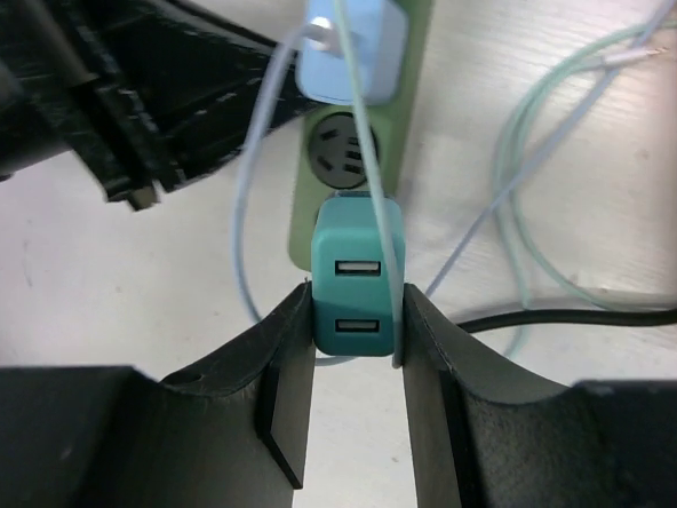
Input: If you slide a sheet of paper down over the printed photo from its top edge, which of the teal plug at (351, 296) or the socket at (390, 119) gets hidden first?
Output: the socket
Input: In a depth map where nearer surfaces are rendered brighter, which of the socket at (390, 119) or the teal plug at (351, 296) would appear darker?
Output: the socket
